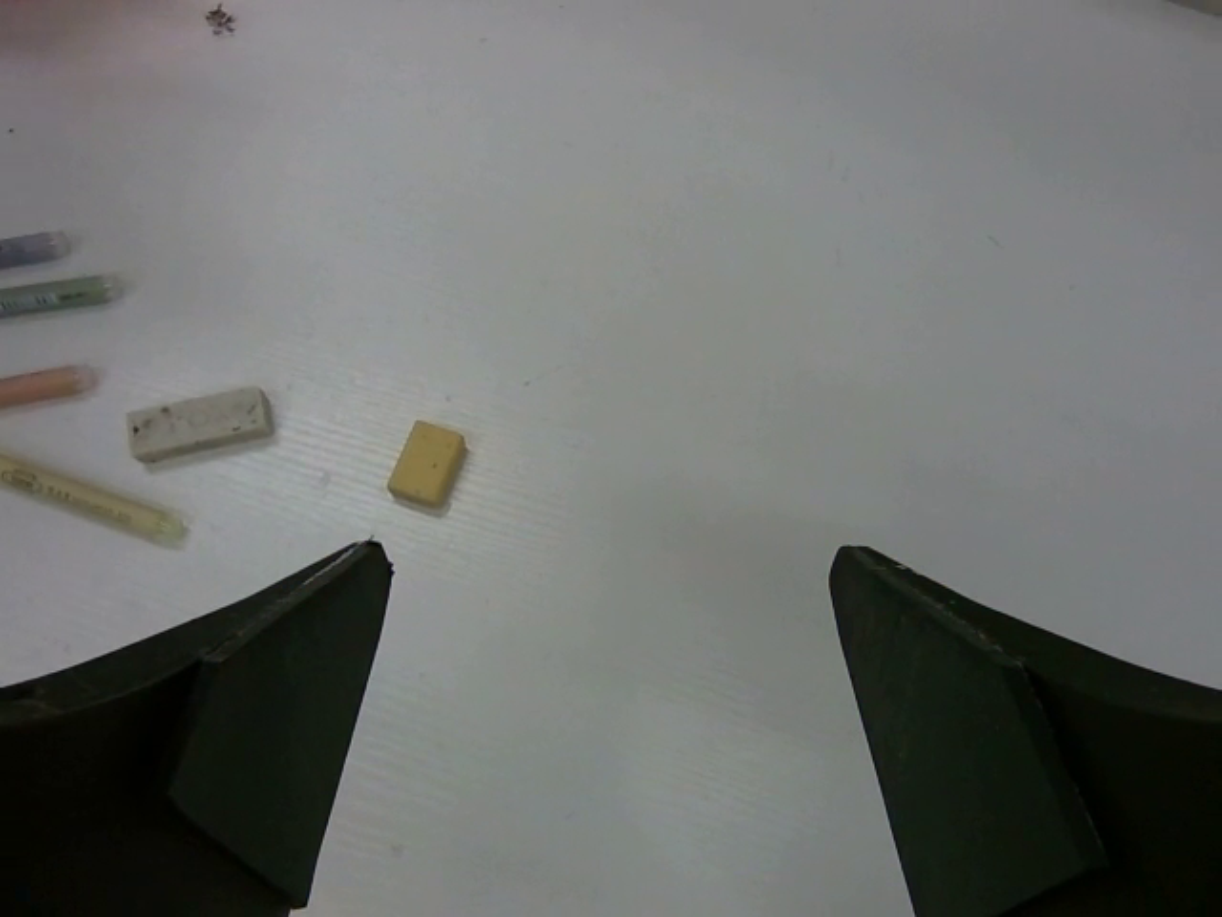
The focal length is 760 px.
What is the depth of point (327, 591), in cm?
12.1
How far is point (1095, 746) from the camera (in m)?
0.07
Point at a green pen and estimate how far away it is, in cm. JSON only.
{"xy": [83, 291], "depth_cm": 32.8}
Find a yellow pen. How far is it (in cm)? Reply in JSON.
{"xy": [155, 524], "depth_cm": 29.7}
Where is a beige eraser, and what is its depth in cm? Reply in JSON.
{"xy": [426, 469], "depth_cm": 31.2}
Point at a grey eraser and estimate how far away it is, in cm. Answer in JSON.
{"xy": [167, 430], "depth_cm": 30.7}
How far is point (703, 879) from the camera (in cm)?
27.9
